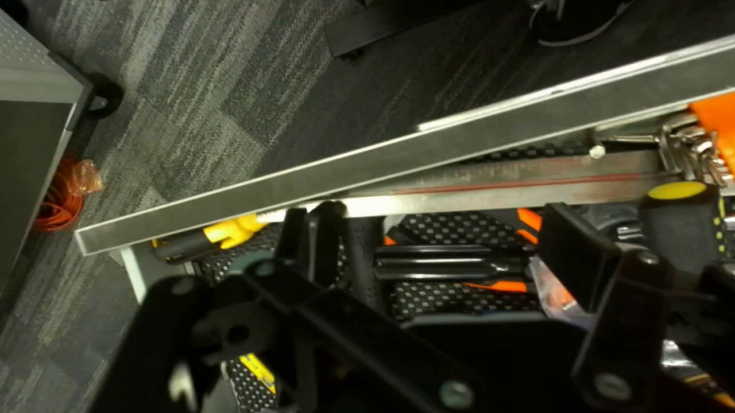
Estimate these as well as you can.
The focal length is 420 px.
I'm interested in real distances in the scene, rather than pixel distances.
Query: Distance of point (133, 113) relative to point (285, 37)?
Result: 51.1 centimeters
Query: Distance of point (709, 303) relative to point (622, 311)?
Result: 4.1 centimeters
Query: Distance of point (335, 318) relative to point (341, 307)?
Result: 0.4 centimeters
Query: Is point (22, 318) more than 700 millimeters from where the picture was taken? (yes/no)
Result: Yes
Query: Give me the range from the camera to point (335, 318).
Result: 8.7 centimeters
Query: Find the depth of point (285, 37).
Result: 101.9 centimeters
